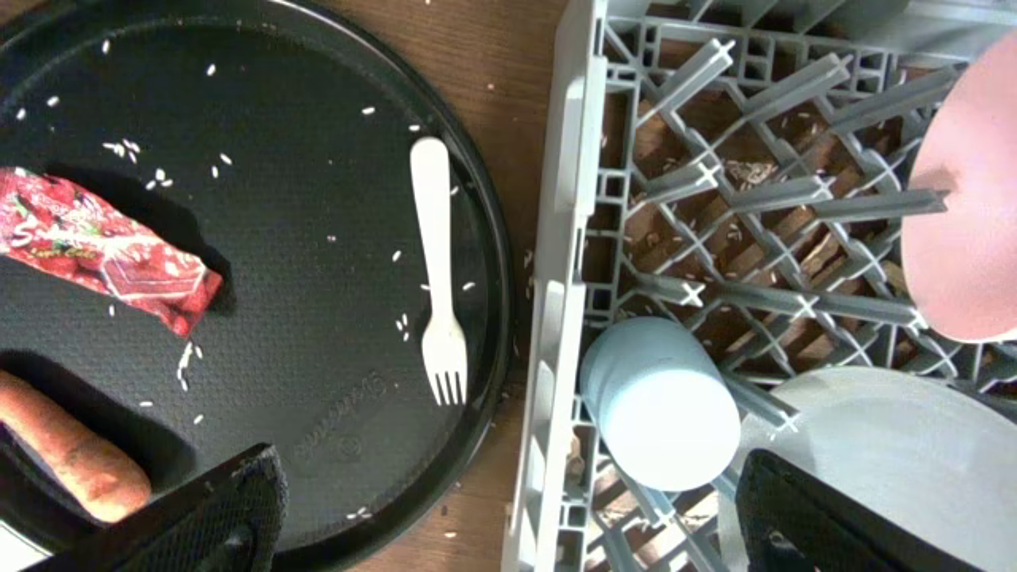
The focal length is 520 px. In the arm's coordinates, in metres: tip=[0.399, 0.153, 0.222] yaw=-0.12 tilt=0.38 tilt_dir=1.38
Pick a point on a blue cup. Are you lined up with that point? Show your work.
Blue cup: at (660, 404)
Going straight down, the gripper lands at: (494, 325)
Offset right in the image ≈ 0.070 m
Offset up in the image ≈ -0.022 m
Image right, in the arm's axes = (cos(yaw), sin(yaw)) = (cos(-0.12), sin(-0.12)) = (0.993, -0.120)
Image up, in the arm's axes = (-sin(yaw), cos(yaw)) = (0.120, 0.993)
Move = offset right · image right + offset up · image up = 0.070 · (0.993, -0.120) + (-0.022) · (0.120, 0.993) = (0.067, -0.030) m
Target = tip + move = (0.399, 0.153) + (0.067, -0.030) = (0.466, 0.123) m
Distance to move = √(0.067² + (-0.030)²) = 0.073 m
Lined up (within 0.02 m)? 0.073 ≥ 0.02, so no
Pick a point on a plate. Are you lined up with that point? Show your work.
Plate: at (890, 475)
Going straight down, the gripper lands at: (494, 325)
Offset right in the image ≈ 0.193 m
Offset up in the image ≈ -0.063 m
Image right, in the arm's axes = (cos(yaw), sin(yaw)) = (cos(-0.12), sin(-0.12)) = (0.993, -0.120)
Image up, in the arm's axes = (-sin(yaw), cos(yaw)) = (0.120, 0.993)
Move = offset right · image right + offset up · image up = 0.193 · (0.993, -0.120) + (-0.063) · (0.120, 0.993) = (0.184, -0.086) m
Target = tip + move = (0.399, 0.153) + (0.184, -0.086) = (0.583, 0.067) m
Distance to move = √(0.184² + (-0.086)²) = 0.203 m
Lined up (within 0.02 m)? 0.203 ≥ 0.02, so no
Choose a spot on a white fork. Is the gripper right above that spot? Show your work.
White fork: at (437, 272)
Going straight down, the gripper lands at: (494, 325)
Offset right in the image ≈ -0.034 m
Offset up in the image ≈ 0.032 m
Image right, in the arm's axes = (cos(yaw), sin(yaw)) = (cos(-0.12), sin(-0.12)) = (0.993, -0.120)
Image up, in the arm's axes = (-sin(yaw), cos(yaw)) = (0.120, 0.993)
Move = offset right · image right + offset up · image up = -0.034 · (0.993, -0.120) + 0.032 · (0.120, 0.993) = (-0.030, 0.036) m
Target = tip + move = (0.399, 0.153) + (-0.030, 0.036) = (0.369, 0.189) m
Distance to move = √((-0.030)² + 0.036²) = 0.047 m
Lined up (within 0.02 m)? 0.047 ≥ 0.02, so no
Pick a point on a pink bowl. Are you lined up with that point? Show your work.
Pink bowl: at (970, 207)
Going straight down, the gripper lands at: (494, 325)
Offset right in the image ≈ 0.208 m
Offset up in the image ≈ 0.064 m
Image right, in the arm's axes = (cos(yaw), sin(yaw)) = (cos(-0.12), sin(-0.12)) = (0.993, -0.120)
Image up, in the arm's axes = (-sin(yaw), cos(yaw)) = (0.120, 0.993)
Move = offset right · image right + offset up · image up = 0.208 · (0.993, -0.120) + 0.064 · (0.120, 0.993) = (0.214, 0.039) m
Target = tip + move = (0.399, 0.153) + (0.214, 0.039) = (0.613, 0.192) m
Distance to move = √(0.214² + 0.039²) = 0.218 m
Lined up (within 0.02 m)? 0.218 ≥ 0.02, so no
